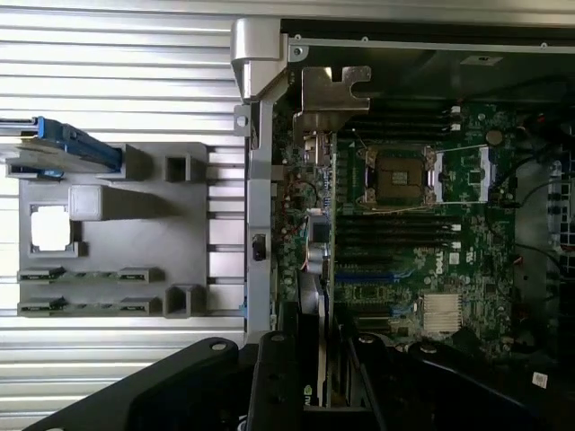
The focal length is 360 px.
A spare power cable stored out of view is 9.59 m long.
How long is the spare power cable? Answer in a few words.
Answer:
9.59 m
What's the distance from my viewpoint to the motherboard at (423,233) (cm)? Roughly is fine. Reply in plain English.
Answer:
The camera sees the motherboard at (423,233) at a depth of 41 centimetres.
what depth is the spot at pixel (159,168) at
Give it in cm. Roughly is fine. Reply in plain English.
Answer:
The camera is separated from the spot at pixel (159,168) by 42 centimetres.
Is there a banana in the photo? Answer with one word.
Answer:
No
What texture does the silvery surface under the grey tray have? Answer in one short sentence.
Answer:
It has long parallel ridges and grooves.
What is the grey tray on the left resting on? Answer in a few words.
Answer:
A ridged metal surface
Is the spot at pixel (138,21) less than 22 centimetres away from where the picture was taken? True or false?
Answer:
False.
